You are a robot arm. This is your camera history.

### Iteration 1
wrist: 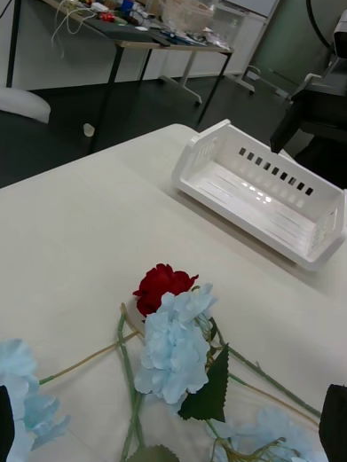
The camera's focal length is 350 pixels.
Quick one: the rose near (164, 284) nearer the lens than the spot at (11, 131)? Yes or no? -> yes

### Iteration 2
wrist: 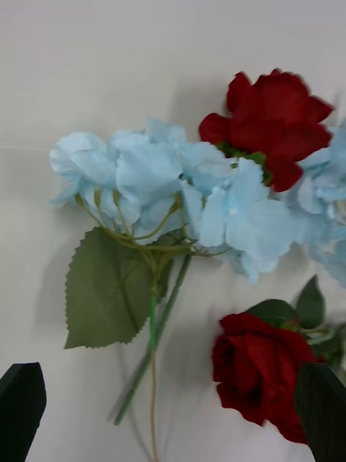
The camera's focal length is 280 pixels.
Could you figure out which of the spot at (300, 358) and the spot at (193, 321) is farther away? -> the spot at (193, 321)
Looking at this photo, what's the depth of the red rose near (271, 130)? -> approximately 0.21 meters
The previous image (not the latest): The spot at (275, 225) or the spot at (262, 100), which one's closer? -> the spot at (275, 225)
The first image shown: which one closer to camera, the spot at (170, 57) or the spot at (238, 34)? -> the spot at (170, 57)
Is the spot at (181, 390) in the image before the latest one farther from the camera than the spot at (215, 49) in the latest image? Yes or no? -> yes
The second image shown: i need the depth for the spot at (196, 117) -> approximately 0.24 meters
